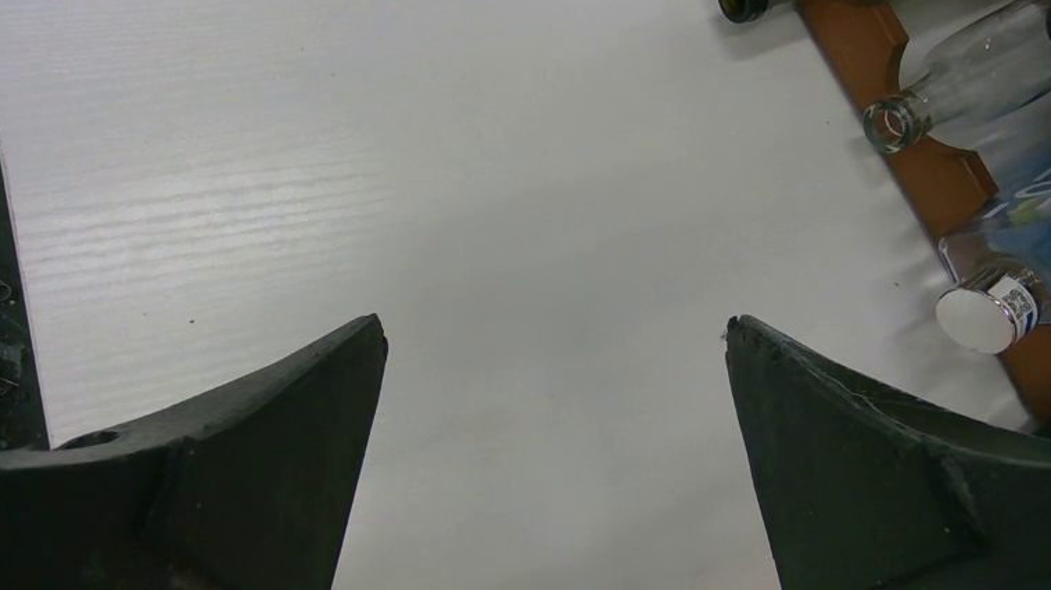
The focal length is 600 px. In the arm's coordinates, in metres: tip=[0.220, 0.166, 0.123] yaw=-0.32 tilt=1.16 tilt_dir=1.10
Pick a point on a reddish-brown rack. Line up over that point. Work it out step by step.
Reddish-brown rack: pixel (944, 180)
Going straight down, the gripper lands at: (468, 362)
Gap right in the picture: about 0.257 m
Gap up in the picture: about 0.104 m
Picture right, in the arm's axes = (cos(yaw), sin(yaw)) = (cos(-0.32), sin(-0.32)) = (0.949, -0.315)
Picture up, in the arm's axes = (-sin(yaw), cos(yaw)) = (0.315, 0.949)
Move = gap right * picture right + gap up * picture up = 0.257 * (0.949, -0.315) + 0.104 * (0.315, 0.949) = (0.277, 0.018) m
Target = tip + move = (0.220, 0.166) + (0.277, 0.018) = (0.497, 0.184) m
Length of the move = sqrt(0.277^2 + 0.018^2) = 0.278 m
Lined up to begin with (within 0.02 m)? 0.278 >= 0.02, so no
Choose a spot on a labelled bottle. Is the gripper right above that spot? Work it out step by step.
Labelled bottle: pixel (1046, 261)
Going straight down, the gripper lands at: (468, 362)
Gap right in the picture: about 0.240 m
Gap up in the picture: about 0.044 m
Picture right, in the arm's axes = (cos(yaw), sin(yaw)) = (cos(-0.32), sin(-0.32)) = (0.949, -0.315)
Picture up, in the arm's axes = (-sin(yaw), cos(yaw)) = (0.315, 0.949)
Move = gap right * picture right + gap up * picture up = 0.240 * (0.949, -0.315) + 0.044 * (0.315, 0.949) = (0.242, -0.034) m
Target = tip + move = (0.220, 0.166) + (0.242, -0.034) = (0.462, 0.132) m
Length of the move = sqrt(0.242^2 + (-0.034)^2) = 0.244 m
Lined up (within 0.02 m)? 0.244 >= 0.02, so no
